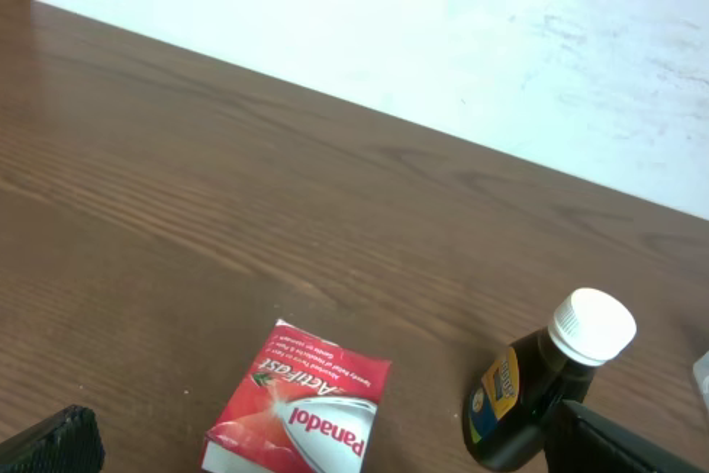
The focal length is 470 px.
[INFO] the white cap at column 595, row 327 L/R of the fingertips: right
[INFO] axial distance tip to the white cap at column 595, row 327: 0.099 m
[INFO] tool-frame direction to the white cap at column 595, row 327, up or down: down
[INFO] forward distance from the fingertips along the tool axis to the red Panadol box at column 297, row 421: 0.096 m
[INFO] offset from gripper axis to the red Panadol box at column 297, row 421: left 0.007 m, down 0.094 m
